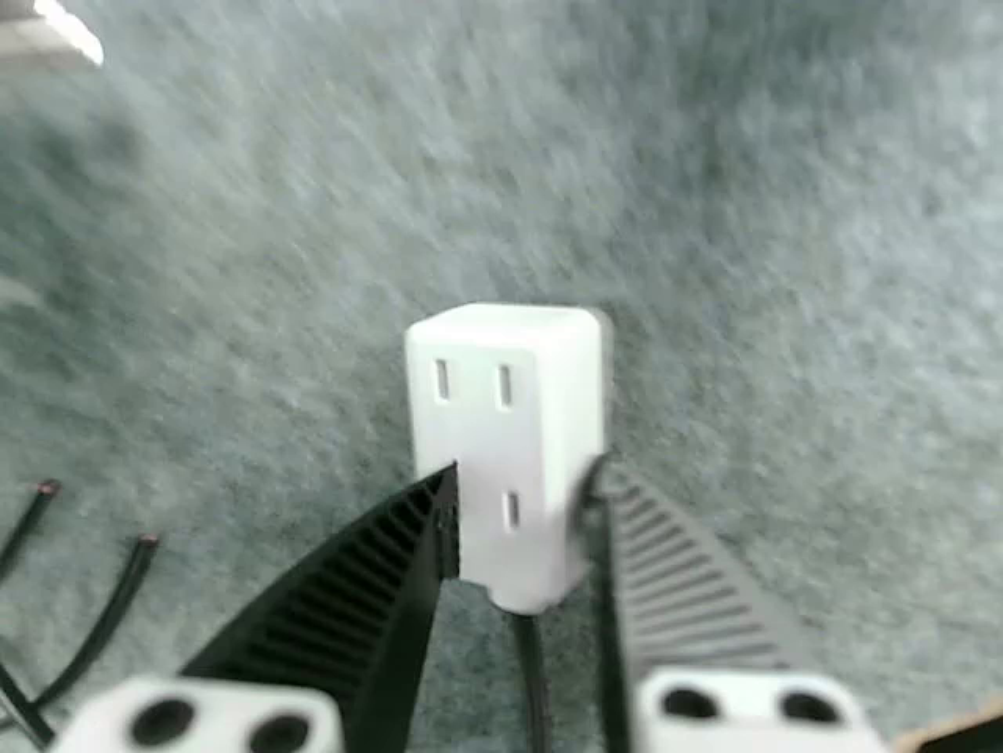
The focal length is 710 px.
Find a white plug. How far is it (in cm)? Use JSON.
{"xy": [506, 380], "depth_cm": 11.3}
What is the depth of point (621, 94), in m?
0.11
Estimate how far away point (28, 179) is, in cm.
14.4
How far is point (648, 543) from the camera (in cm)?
10.1
